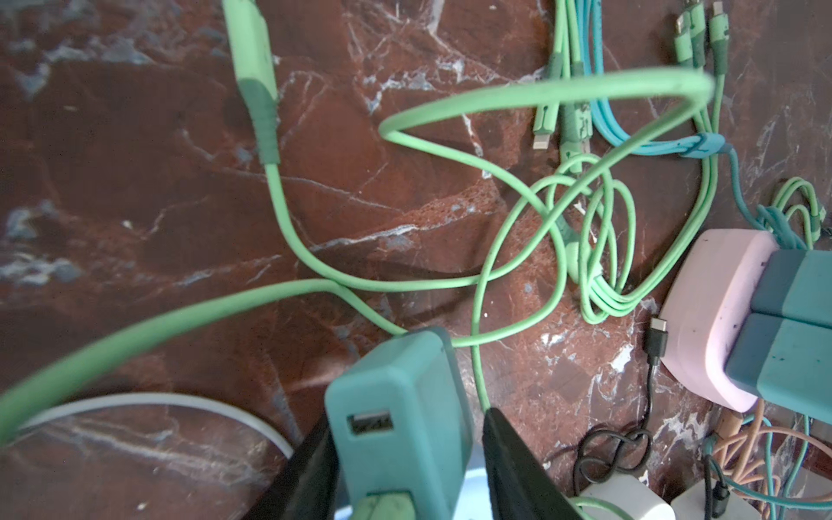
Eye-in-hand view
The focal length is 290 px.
**Question:** In the camera image, which side of the pink plastic socket block @ (706, 309) is the gripper on: left or right?
**Answer:** left

**Question:** Looking at the photo, should the gripper move up or down to decrease its distance from the teal plug @ (400, 417)?
**Answer:** up

**Question:** in the frame, does the teal plug @ (400, 417) sit left or right of the pink plastic socket block @ (706, 309)?
**Answer:** left

**Question:** If the gripper picked up the teal plug @ (400, 417), would it bring it closer to the camera or farther from the camera to place it at the pink plastic socket block @ (706, 309)?
**Answer:** farther

